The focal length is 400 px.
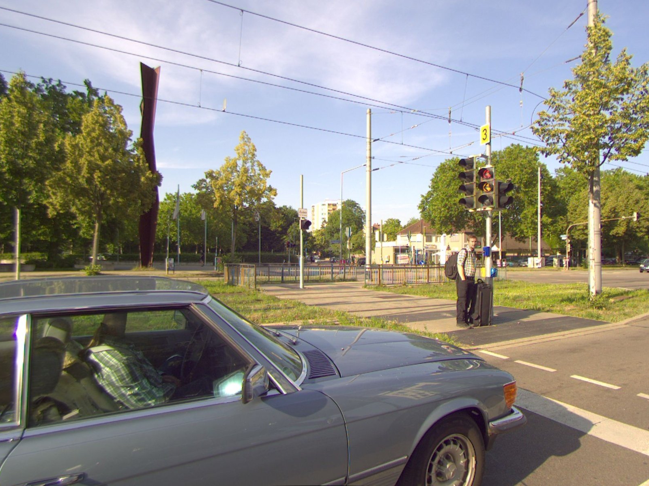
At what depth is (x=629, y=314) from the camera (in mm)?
8821

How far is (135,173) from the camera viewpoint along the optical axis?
87.0 ft

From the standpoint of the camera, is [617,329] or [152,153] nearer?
[617,329]

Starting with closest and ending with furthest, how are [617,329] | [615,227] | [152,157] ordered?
1. [617,329]
2. [152,157]
3. [615,227]

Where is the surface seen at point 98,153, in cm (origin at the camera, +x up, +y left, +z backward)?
(524, 1377, -2435)

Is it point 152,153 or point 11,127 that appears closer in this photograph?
point 11,127

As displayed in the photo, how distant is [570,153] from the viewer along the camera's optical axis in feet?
32.7

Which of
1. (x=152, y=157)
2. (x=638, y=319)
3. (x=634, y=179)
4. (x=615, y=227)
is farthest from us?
(x=634, y=179)

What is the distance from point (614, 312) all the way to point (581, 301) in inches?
50.6

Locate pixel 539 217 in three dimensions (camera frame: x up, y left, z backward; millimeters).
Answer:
(3156, -27890, -51911)

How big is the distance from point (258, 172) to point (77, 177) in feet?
43.4

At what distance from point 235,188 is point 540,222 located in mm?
46120

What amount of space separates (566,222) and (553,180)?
7.25m

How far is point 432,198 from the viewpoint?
57.2 metres

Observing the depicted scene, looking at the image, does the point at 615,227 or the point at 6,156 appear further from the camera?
the point at 615,227

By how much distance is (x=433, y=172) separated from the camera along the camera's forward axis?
203 feet

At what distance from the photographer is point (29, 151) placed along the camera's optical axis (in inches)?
498

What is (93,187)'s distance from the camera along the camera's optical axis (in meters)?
28.8

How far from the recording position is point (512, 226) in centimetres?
5398

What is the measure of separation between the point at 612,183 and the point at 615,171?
12724 millimetres

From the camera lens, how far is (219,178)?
29.1 metres

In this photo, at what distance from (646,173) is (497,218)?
121 ft

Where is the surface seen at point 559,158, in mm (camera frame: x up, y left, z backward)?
(2159, -6238, -10664)
